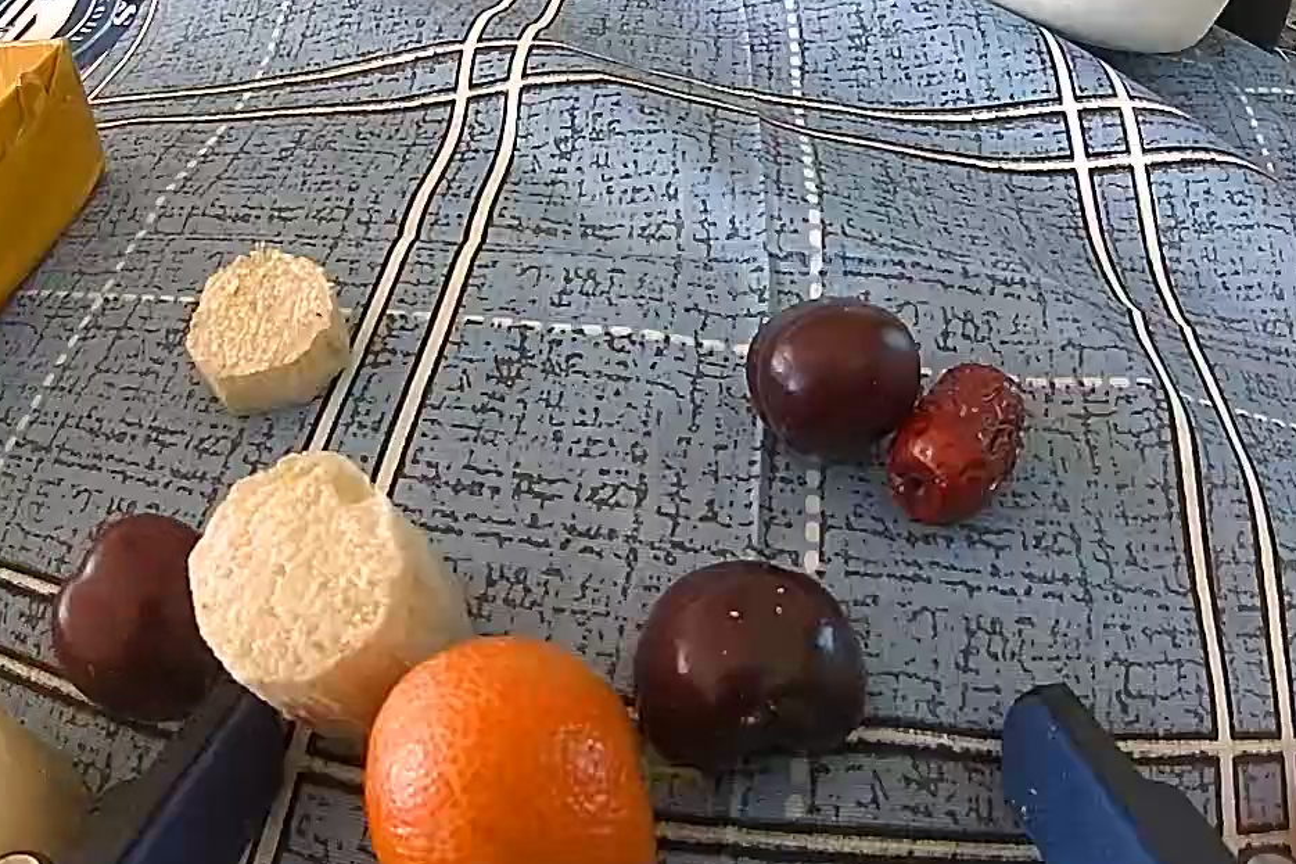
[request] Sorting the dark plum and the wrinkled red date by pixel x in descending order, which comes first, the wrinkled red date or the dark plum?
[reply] the wrinkled red date
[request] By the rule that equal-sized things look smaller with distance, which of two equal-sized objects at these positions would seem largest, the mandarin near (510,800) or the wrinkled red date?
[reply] the mandarin
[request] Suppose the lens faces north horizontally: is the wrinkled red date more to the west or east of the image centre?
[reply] east
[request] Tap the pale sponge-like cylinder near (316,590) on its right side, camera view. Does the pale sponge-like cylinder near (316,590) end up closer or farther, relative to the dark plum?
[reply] farther
